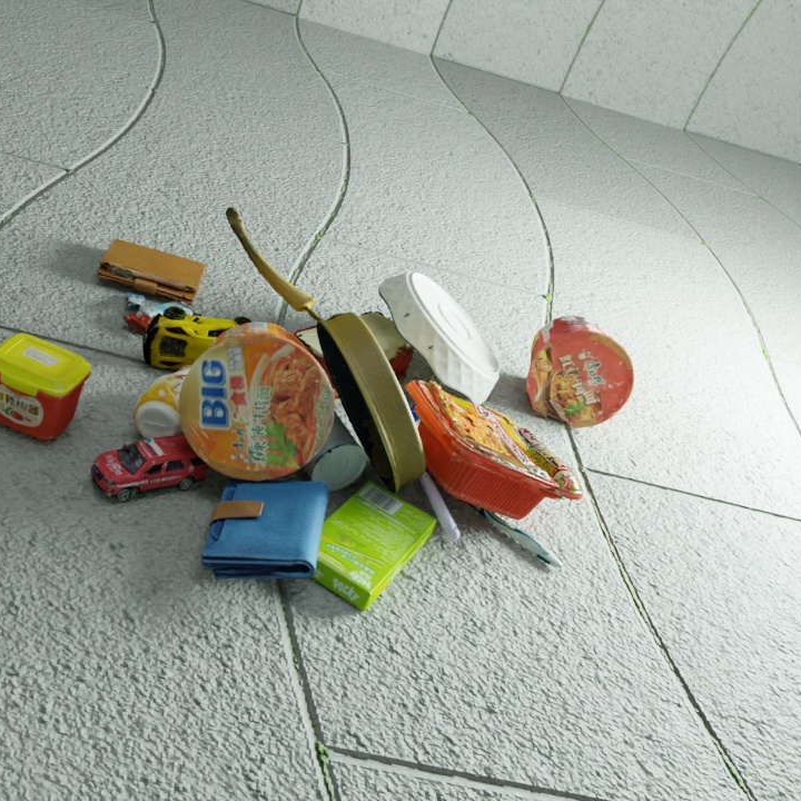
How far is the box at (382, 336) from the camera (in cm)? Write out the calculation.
Edge pixels: (296, 330), (412, 358)
True size ≈ 14.9 cm
Size in the image = √((412 - 296)² + (358 - 330)²) = 119 px
Focal length ≈ 1020 px
Depth = focal length × true size / size in the image = 1020 × 14.9 / 119 = 127.7 cm
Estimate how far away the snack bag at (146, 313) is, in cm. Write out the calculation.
Edge pixels: (125, 326), (181, 303)
True size ≈ 7.5 cm
Size in the image = √((181 - 125)² + (326 - 303)²) = 61 px
Depth = focal length × true size / size in the image = 1020 × 7.5 / 61 = 125.4 cm
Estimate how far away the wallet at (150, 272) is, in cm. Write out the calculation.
Edge pixels: (101, 258), (199, 287)
True size ≈ 13.5 cm
Size in the image = √((199 - 101)² + (287 - 258)²) = 102 px
Depth = focal length × true size / size in the image = 1020 × 13.5 / 102 = 135.0 cm
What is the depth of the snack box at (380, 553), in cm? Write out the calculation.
Edge pixels: (401, 500), (325, 587)
True size ≈ 11.5 cm
Size in the image = √((401 - 325)² + (587 - 500)²) = 116 px
Depth = focal length × true size / size in the image = 1020 × 11.5 / 116 = 101.1 cm
